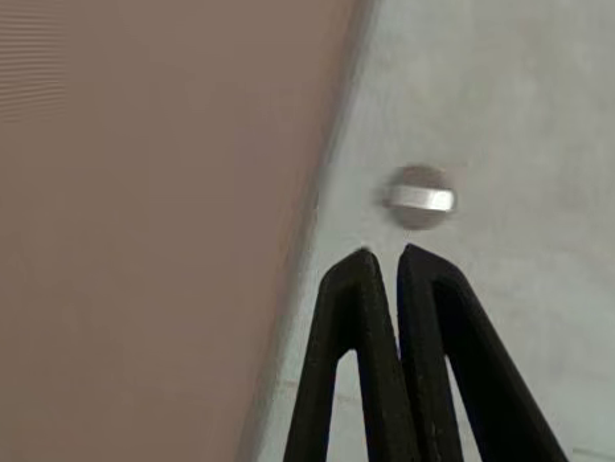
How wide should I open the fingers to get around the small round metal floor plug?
Looks like 0.061 meters.
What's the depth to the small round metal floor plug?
Roughly 0.759 meters from the viewpoint.
